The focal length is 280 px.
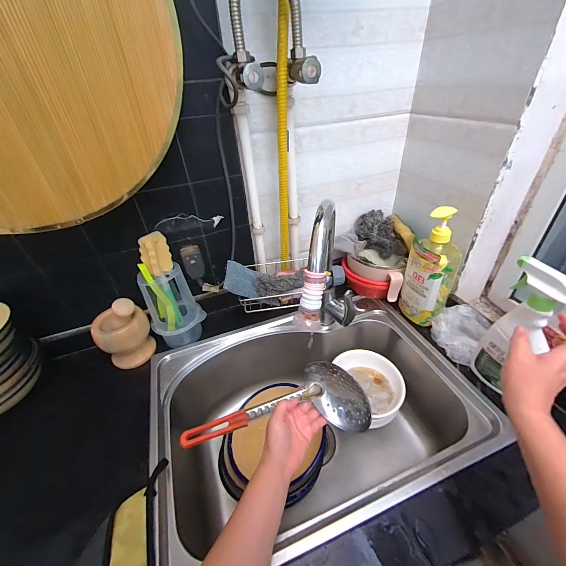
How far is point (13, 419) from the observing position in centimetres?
51.0

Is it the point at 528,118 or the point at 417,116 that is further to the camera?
the point at 417,116

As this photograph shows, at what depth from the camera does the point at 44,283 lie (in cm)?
58.1

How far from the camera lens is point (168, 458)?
467mm

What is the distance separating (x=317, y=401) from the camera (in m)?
0.469

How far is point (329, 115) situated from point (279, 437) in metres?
0.618

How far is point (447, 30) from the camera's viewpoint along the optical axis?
0.522 meters

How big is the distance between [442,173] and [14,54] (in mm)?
710

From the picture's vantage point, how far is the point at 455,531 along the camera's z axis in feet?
1.245

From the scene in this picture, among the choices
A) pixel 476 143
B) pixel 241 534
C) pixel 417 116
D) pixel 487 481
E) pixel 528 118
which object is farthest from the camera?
pixel 417 116

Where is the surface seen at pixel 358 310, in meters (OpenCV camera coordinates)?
(0.192, 0.070, 0.715)

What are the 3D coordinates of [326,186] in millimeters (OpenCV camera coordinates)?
(105, -231, 677)

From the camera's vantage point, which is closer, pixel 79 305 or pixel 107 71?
pixel 107 71

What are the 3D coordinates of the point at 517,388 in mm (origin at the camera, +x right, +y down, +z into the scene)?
(291, 131, 348)

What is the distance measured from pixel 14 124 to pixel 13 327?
0.359 m

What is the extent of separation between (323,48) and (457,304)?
0.589m

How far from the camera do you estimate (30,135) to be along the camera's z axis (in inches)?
13.93

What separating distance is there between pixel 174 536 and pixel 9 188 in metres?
0.517

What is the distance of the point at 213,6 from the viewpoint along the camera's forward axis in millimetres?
442

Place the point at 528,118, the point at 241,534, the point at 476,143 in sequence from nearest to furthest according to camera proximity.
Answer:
1. the point at 241,534
2. the point at 528,118
3. the point at 476,143

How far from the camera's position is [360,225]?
2.430ft

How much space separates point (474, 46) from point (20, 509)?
3.721 feet

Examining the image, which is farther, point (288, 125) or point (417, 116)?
point (417, 116)
